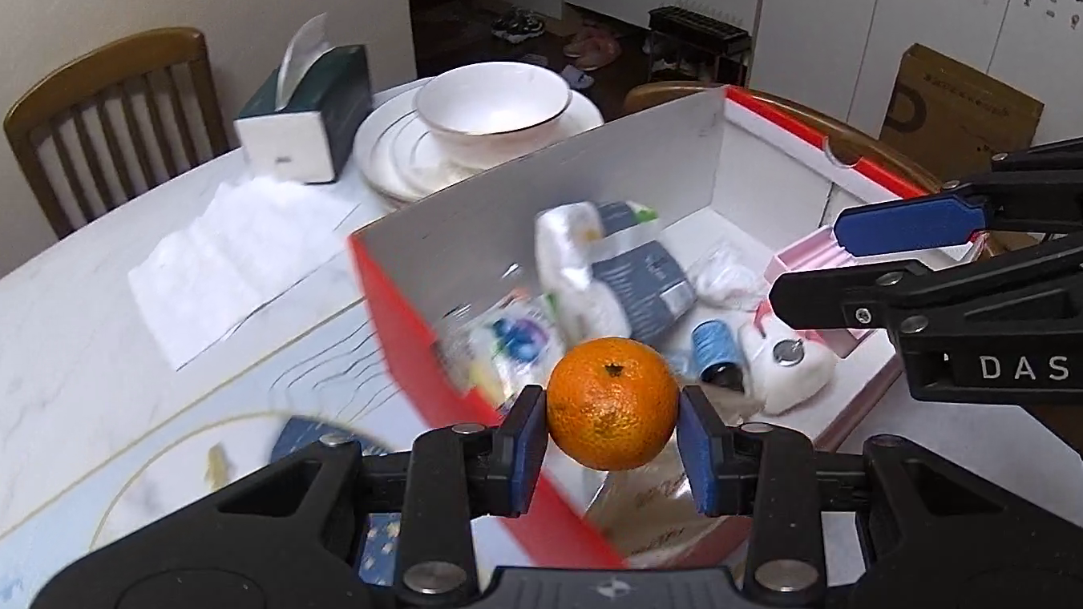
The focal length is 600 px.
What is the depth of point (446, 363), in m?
0.230
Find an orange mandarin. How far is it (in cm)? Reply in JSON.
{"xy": [612, 402], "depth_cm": 13.7}
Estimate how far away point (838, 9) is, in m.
1.710
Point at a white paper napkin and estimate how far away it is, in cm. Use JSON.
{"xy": [232, 260], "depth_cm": 40.1}
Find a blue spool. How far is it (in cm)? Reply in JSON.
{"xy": [710, 347], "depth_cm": 34.1}
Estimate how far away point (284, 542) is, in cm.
6.0
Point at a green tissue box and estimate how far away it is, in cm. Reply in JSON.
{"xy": [306, 108], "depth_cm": 43.8}
